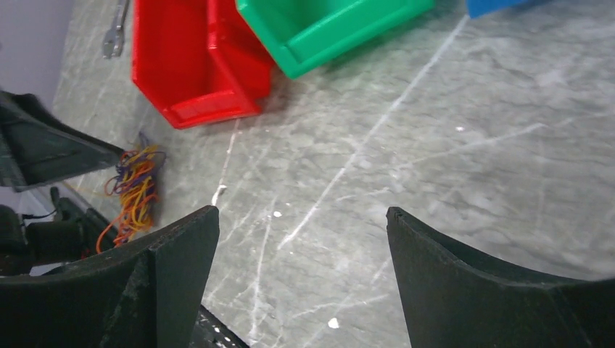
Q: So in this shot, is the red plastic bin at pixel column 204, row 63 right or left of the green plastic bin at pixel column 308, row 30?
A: left
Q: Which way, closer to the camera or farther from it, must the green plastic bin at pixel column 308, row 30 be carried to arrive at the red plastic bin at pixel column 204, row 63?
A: farther
